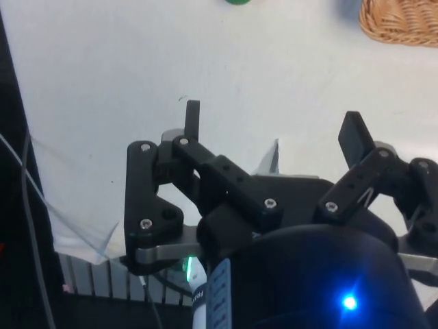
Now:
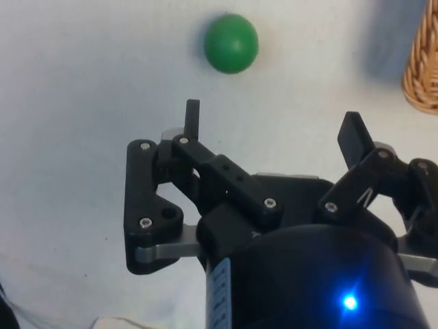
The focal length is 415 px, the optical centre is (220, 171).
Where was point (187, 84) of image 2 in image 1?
[203, 17]
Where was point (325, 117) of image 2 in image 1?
[307, 50]
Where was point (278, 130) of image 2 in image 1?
[271, 60]
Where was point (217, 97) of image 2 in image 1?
[226, 29]
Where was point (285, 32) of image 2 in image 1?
out of view
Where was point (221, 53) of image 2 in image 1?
out of view
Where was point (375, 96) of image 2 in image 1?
[345, 34]
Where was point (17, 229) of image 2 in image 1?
[62, 136]
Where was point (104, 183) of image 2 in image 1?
[134, 99]
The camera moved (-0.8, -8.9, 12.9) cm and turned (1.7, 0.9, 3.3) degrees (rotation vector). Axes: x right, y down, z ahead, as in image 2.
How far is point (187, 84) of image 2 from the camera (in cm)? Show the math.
Match in image 1: (203, 17)
Lens distortion: small
With the camera's turn undone = (203, 17) rotated by (-1.7, -0.9, -3.3) degrees = (188, 32)
Parallax in y = 32 - 84 = -52 px
Pixels from centre = 32 - 171 = -139 px
Depth = (focal length × move down - pixels from centre × move ahead) / parallax = (415 × (-8.9) - (-139) × 12.9) / (-52) = (-3693.5 - (-1793.1)) / (-52) = -1900.4 / (-52) = 36.5 cm
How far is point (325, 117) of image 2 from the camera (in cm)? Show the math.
Match in image 1: (307, 50)
Lens distortion: small
With the camera's turn undone = (307, 50) rotated by (-1.7, -0.9, -3.3) degrees = (293, 59)
Parallax in y = 59 - 117 = -58 px
Pixels from centre = 59 - 171 = -112 px
Depth = (focal length × move down - pixels from centre × move ahead) / parallax = (415 × (-8.9) - (-112) × 12.9) / (-58) = (-3693.5 - (-1444.8)) / (-58) = -2248.7 / (-58) = 38.8 cm
